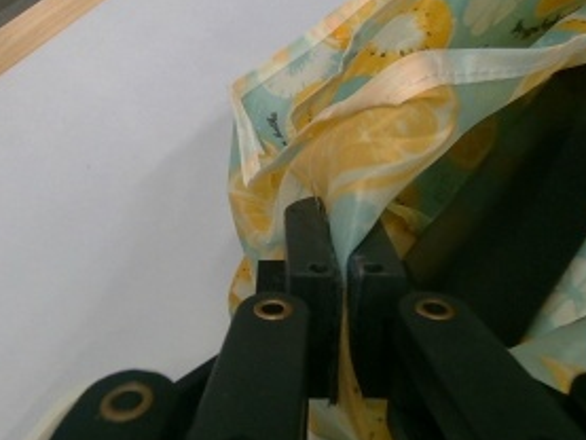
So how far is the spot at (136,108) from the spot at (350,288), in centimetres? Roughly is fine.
~25 cm
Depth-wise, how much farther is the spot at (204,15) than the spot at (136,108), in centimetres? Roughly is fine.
~4 cm
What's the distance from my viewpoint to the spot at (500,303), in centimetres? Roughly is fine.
~16 cm
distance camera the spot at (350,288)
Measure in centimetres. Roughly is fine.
~9 cm
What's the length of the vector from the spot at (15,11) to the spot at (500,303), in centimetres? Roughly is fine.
~155 cm
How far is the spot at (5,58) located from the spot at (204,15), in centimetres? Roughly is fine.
~16 cm
